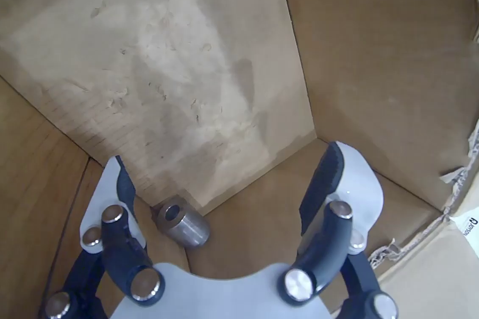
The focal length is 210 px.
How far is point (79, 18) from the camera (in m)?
0.136
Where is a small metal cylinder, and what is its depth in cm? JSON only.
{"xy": [182, 226], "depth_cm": 21.8}
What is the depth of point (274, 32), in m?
0.196
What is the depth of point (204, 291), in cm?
6.1
